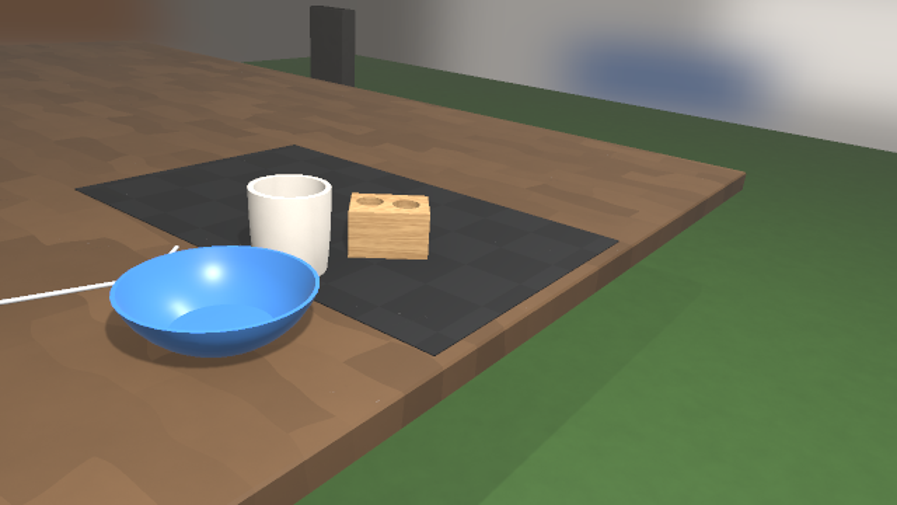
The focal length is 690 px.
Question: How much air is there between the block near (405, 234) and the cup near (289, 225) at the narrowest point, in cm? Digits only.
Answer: 2.0

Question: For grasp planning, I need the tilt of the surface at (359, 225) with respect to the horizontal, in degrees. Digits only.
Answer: 90

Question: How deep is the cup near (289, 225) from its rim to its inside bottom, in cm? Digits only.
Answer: 7.1

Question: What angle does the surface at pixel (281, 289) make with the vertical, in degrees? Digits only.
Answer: 42

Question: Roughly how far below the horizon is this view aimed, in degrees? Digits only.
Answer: 23

